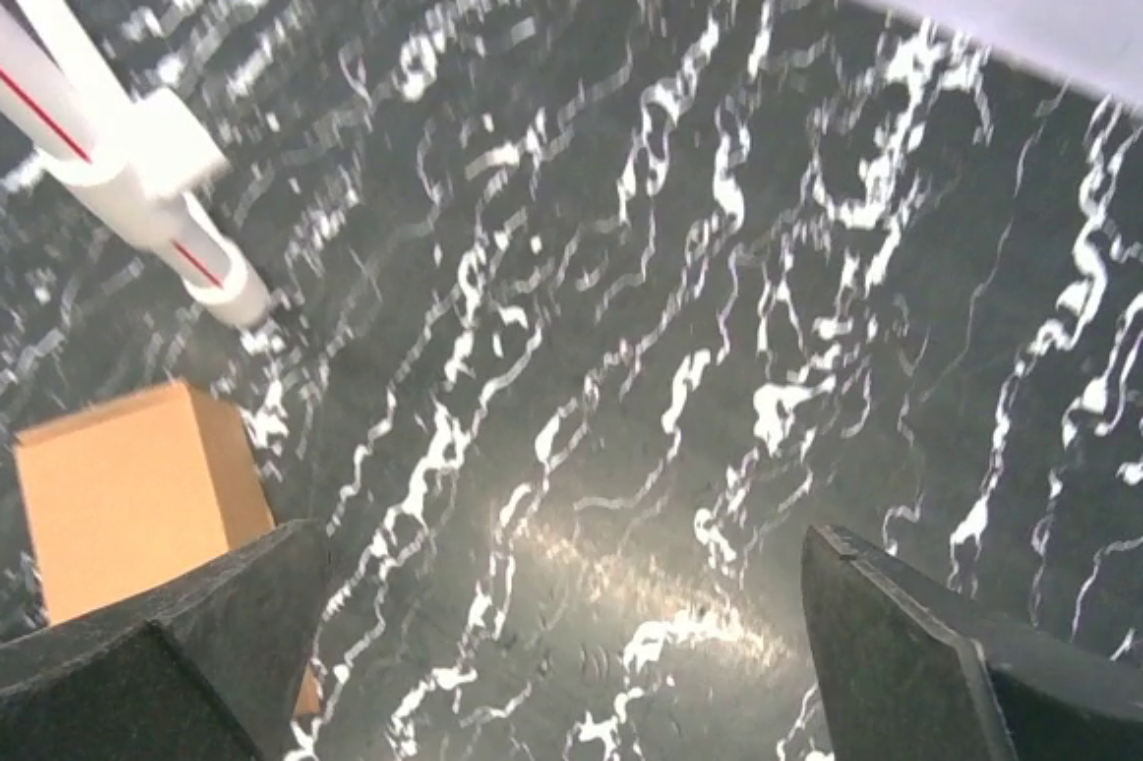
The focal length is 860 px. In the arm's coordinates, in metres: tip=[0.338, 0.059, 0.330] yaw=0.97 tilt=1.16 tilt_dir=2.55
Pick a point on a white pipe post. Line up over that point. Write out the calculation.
White pipe post: at (60, 115)
Where the gripper would land: (592, 642)
Offset right in the image ≈ -0.188 m
Offset up in the image ≈ 0.175 m
Image right, in the arm's axes = (cos(yaw), sin(yaw)) = (cos(0.97), sin(0.97)) = (0.565, 0.825)
Image up, in the arm's axes = (-sin(yaw), cos(yaw)) = (-0.825, 0.565)
Move = offset right × image right + offset up × image up = -0.188 × (0.565, 0.825) + 0.175 × (-0.825, 0.565) = (-0.251, -0.056) m
New position = tip + move = (0.338, 0.059) + (-0.251, -0.056) = (0.087, 0.003) m
Distance to move = √((-0.251)² + (-0.056)²) = 0.257 m
Lined up before the move (within 0.02 m)? 0.257 ≥ 0.02, so no
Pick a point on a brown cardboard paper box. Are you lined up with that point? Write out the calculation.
Brown cardboard paper box: at (134, 468)
Where the gripper would land: (592, 642)
Offset right in the image ≈ -0.230 m
Offset up in the image ≈ 0.084 m
Image right, in the arm's axes = (cos(yaw), sin(yaw)) = (cos(0.97), sin(0.97)) = (0.565, 0.825)
Image up, in the arm's axes = (-sin(yaw), cos(yaw)) = (-0.825, 0.565)
Move = offset right × image right + offset up × image up = -0.230 × (0.565, 0.825) + 0.084 × (-0.825, 0.565) = (-0.199, -0.142) m
New position = tip + move = (0.338, 0.059) + (-0.199, -0.142) = (0.139, -0.083) m
Distance to move = √((-0.199)² + (-0.142)²) = 0.244 m
Lined up (within 0.02 m)? 0.244 ≥ 0.02, so no
